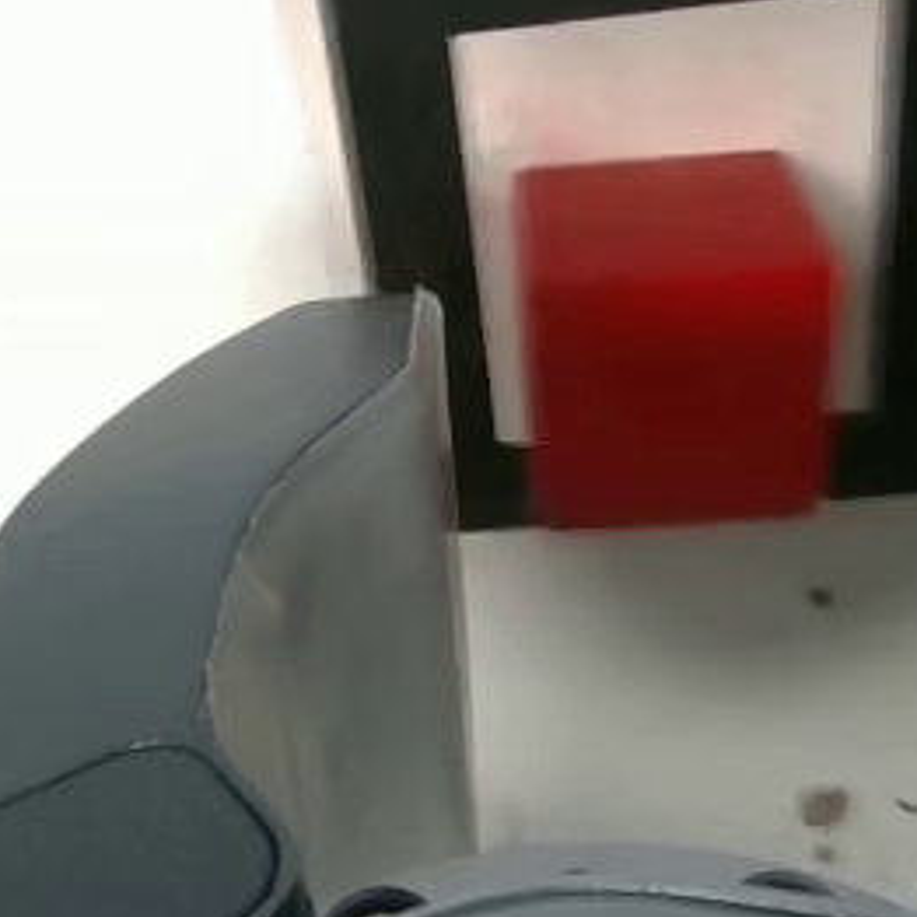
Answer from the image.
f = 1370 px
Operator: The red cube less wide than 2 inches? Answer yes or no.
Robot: Yes
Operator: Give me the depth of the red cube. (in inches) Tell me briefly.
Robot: It's about 6.8 inches away.
